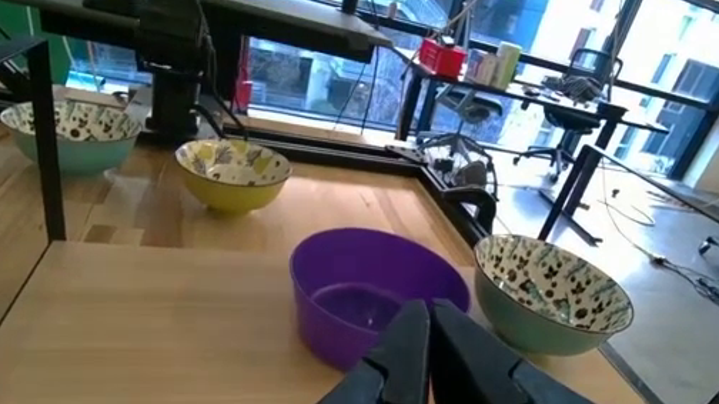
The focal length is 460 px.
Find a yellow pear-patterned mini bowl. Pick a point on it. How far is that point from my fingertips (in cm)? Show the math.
Where the fingertips would meet: pixel (433, 318), depth: about 10.9 cm
Yellow pear-patterned mini bowl: pixel (234, 172), depth: about 53.2 cm
Ahead = object depth - fingertip depth = 53.2 - 10.9 = 42.3 cm
Right of the fingertips: about -18.8 cm
Down from the fingertips: about -9.6 cm
Total distance = sqrt(ahead^2 + right^2 + down^2) = sqrt(42.3^2 + (-18.8)^2 + (-9.6)^2) = 47.3 cm
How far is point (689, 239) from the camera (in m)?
3.31
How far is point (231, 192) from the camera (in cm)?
45.4
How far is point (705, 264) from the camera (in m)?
2.95
